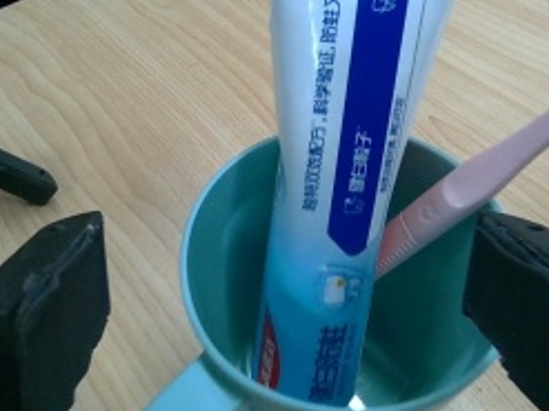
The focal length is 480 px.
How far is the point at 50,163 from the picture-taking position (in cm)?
28.8

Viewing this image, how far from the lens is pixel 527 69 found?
311 mm

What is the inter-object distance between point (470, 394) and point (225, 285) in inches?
4.45

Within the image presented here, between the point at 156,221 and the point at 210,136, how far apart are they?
6.6 cm

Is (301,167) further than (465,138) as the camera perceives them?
No

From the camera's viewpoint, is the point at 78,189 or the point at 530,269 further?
the point at 78,189

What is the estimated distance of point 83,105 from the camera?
1.042ft

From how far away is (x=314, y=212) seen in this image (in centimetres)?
12.3

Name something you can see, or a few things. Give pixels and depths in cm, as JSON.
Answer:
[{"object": "pink toothbrush", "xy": [530, 134], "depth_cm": 11.8}, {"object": "toothpaste tube", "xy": [354, 134], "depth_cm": 11.5}, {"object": "mug", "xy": [221, 278], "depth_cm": 15.9}]

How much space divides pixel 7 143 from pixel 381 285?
248 mm

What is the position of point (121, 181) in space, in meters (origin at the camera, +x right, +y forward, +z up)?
(-0.090, 0.276, 0.014)

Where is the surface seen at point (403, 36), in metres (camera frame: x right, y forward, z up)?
(0.028, 0.109, 0.037)

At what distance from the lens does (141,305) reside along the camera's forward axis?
0.229 meters

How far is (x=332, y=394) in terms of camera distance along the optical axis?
0.144m

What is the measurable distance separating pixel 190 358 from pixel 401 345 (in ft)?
0.298

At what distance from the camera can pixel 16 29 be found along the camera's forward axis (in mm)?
377

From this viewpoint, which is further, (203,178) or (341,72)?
(203,178)

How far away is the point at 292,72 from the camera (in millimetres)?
116
